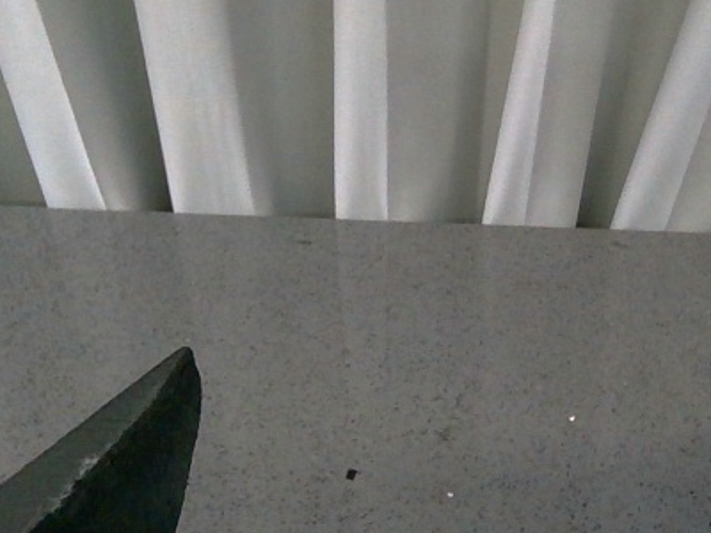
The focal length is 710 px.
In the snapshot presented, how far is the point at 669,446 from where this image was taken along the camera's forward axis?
42.9cm

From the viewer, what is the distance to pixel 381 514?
40.4 cm

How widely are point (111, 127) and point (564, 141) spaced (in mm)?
396

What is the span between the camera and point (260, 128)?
24.56 inches

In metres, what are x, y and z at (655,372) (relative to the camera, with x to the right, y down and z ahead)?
(0.209, 0.074, 0.483)

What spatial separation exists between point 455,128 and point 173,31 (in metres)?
0.243

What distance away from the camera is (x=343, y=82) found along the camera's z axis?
0.568 metres

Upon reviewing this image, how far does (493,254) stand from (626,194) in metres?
0.134

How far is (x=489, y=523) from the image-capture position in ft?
1.296

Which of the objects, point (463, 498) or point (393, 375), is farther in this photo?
point (393, 375)

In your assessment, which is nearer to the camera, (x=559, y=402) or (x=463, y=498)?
(x=463, y=498)

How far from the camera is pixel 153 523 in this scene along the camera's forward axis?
0.294ft

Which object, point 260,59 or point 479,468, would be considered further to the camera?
point 260,59

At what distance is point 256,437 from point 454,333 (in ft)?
0.530

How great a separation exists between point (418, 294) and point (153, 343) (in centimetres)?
20.1

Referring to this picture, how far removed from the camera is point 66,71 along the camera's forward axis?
23.17 inches

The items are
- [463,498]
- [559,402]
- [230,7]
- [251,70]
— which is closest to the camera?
[463,498]

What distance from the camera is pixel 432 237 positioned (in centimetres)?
63.3

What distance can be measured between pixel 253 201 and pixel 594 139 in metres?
0.312

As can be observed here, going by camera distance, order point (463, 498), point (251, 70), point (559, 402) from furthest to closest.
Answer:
point (251, 70), point (559, 402), point (463, 498)

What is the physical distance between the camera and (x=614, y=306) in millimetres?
542

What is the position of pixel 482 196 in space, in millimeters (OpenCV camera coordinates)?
(119, -65, 651)

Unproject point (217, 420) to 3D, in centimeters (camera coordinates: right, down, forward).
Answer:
(-8.7, 9.8, 46.9)
